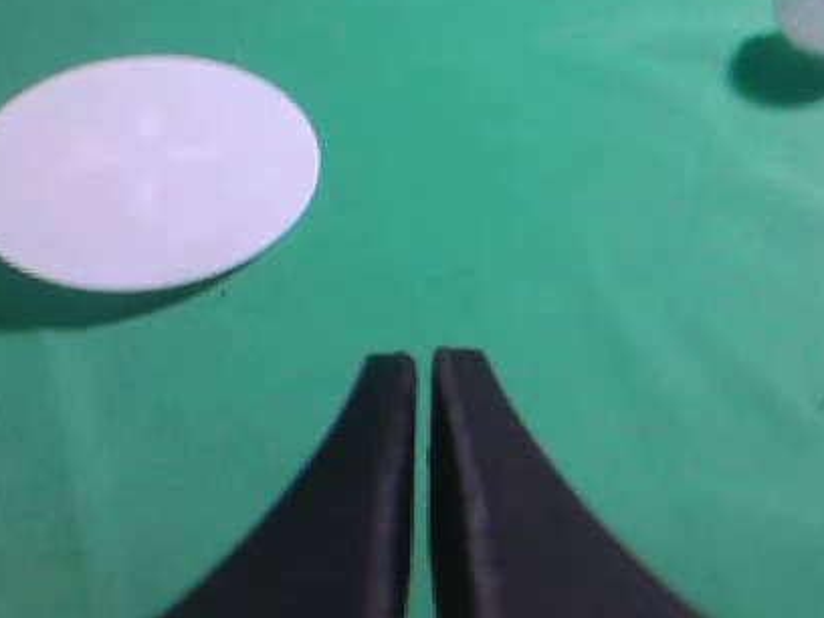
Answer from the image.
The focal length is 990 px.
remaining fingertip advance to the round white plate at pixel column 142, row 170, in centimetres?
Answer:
21.7 centimetres
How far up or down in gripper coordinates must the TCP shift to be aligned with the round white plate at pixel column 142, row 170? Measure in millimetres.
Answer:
down by 51 millimetres
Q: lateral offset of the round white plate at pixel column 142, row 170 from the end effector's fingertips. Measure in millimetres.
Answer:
left by 96 millimetres
